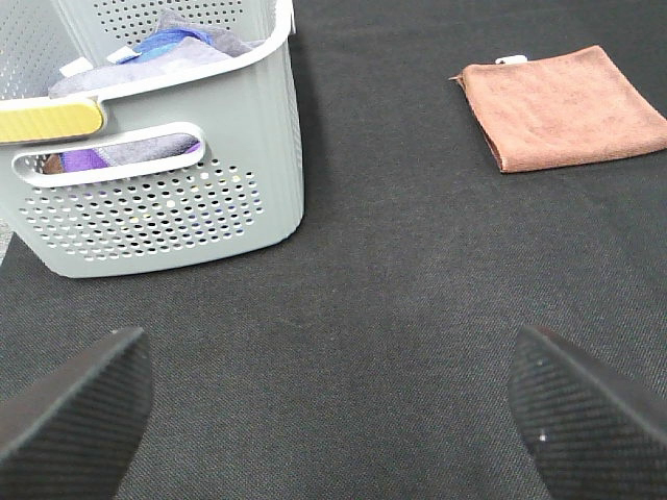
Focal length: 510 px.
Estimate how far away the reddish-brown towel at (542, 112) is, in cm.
49.8
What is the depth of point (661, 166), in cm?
46.5
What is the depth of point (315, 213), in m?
0.459
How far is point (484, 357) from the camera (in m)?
0.362
